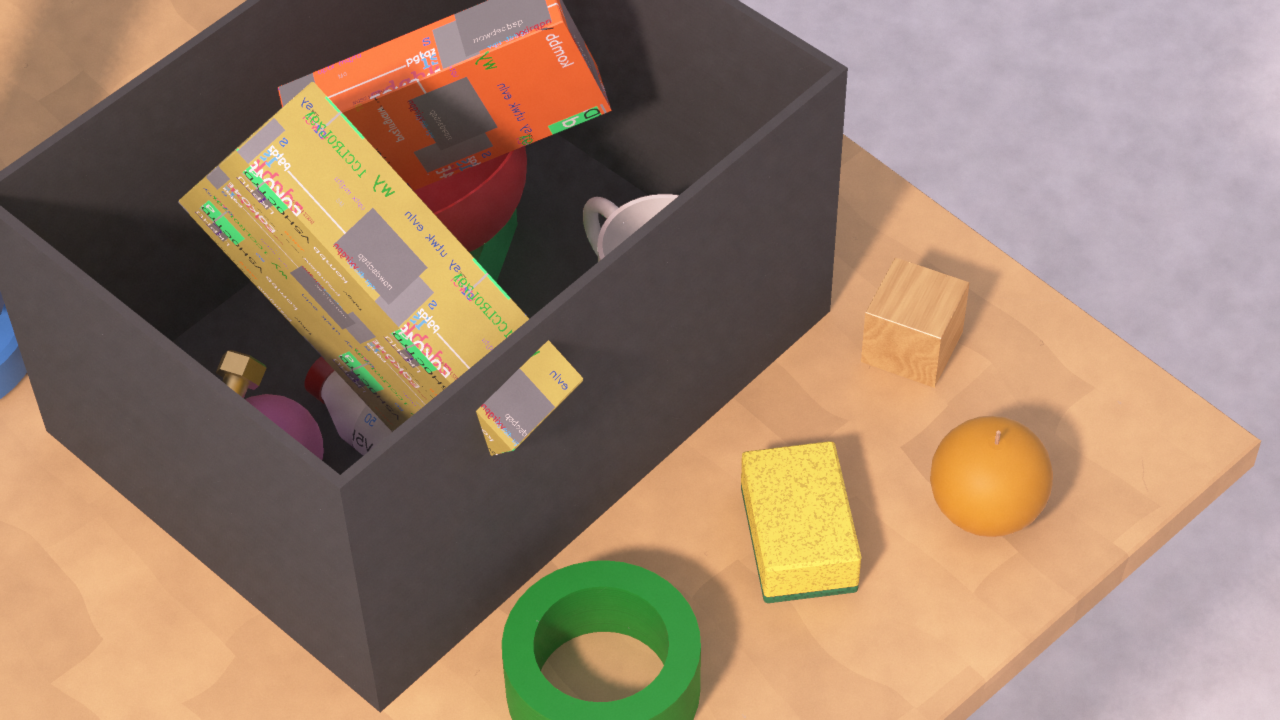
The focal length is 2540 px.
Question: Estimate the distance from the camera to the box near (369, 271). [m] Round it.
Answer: 1.3m.

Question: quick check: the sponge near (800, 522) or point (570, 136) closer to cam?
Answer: The sponge near (800, 522).

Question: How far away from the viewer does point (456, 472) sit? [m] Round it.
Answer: 1.4m.

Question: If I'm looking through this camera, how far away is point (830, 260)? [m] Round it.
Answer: 1.6m.

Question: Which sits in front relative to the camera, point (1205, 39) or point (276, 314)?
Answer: Point (276, 314).

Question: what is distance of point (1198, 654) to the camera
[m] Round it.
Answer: 2.4m.

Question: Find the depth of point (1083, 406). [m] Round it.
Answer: 1.6m.

